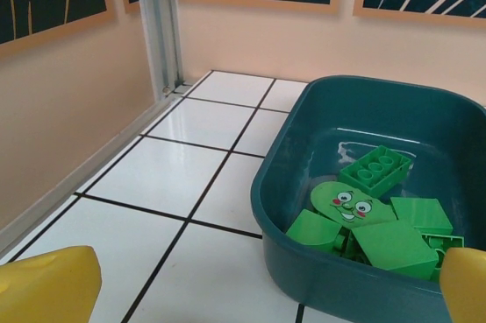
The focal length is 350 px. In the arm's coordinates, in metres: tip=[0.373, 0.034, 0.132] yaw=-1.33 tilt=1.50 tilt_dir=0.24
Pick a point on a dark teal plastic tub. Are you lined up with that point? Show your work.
Dark teal plastic tub: at (343, 116)
Spot straight below the gripper: below the picture
Gap right in the picture ≈ 0.084 m
Gap up in the picture ≈ 0.273 m
Picture right, in the arm's axes = (cos(yaw), sin(yaw)) = (cos(-1.33), sin(-1.33)) = (0.238, -0.971)
Picture up, in the arm's axes = (-sin(yaw), cos(yaw)) = (0.971, 0.238)
Move = gap right · picture right + gap up · picture up = 0.084 · (0.238, -0.971) + 0.273 · (0.971, 0.238) = (0.285, -0.017) m
Target = tip + move = (0.373, 0.034) + (0.285, -0.017) = (0.658, 0.017) m
Distance to move = √(0.285² + (-0.017)²) = 0.286 m
Lined up (within 0.02 m)? 0.286 ≥ 0.02, so no
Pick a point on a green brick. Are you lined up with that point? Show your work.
Green brick: at (394, 248)
Spot straight below the gripper: below the picture
Gap right in the picture ≈ 0.074 m
Gap up in the picture ≈ 0.074 m
Picture right, in the arm's axes = (cos(yaw), sin(yaw)) = (cos(-1.33), sin(-1.33)) = (0.238, -0.971)
Picture up, in the arm's axes = (-sin(yaw), cos(yaw)) = (0.971, 0.238)
Move = gap right · picture right + gap up · picture up = 0.074 · (0.238, -0.971) + 0.074 · (0.971, 0.238) = (0.089, -0.054) m
Target = tip + move = (0.373, 0.034) + (0.089, -0.054) = (0.462, -0.020) m
Distance to move = √(0.089² + (-0.054)²) = 0.104 m
Lined up (within 0.02 m)? 0.104 ≥ 0.02, so no
